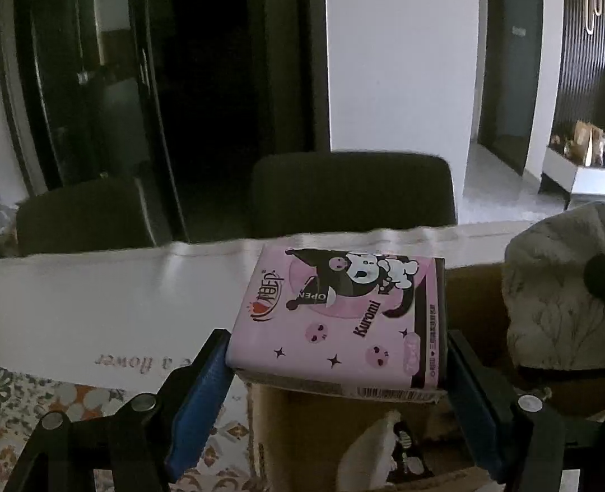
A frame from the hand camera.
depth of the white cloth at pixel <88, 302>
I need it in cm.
about 47.2 centimeters

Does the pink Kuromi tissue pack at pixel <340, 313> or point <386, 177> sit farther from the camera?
point <386, 177>

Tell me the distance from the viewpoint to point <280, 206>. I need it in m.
about 0.591 meters

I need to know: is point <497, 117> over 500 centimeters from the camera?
no

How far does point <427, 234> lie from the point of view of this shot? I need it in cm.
about 55.2 centimeters

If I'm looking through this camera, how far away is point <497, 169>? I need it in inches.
about 102.8 inches

